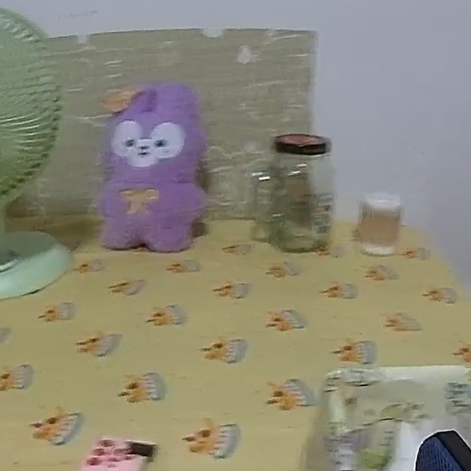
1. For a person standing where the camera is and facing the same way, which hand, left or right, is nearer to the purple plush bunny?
Left
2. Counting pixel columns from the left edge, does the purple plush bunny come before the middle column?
Yes
